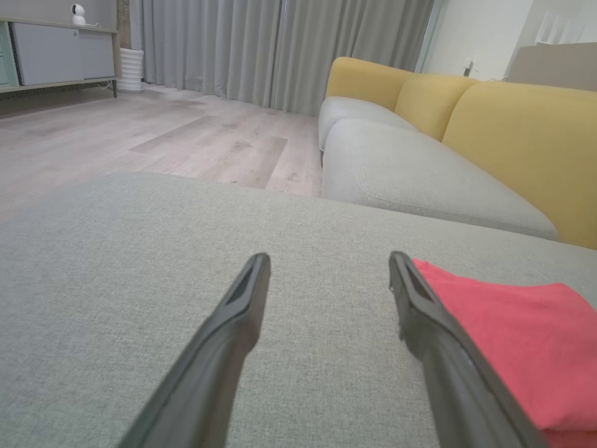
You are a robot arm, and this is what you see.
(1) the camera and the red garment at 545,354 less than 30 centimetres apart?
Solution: yes
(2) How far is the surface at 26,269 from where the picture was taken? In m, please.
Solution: Maybe 0.270 metres.
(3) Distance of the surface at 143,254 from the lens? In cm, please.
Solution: I'd say 29.9 centimetres.
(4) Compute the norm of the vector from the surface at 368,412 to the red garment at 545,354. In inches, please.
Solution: Around 5.7 inches.
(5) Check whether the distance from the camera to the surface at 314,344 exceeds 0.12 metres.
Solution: yes
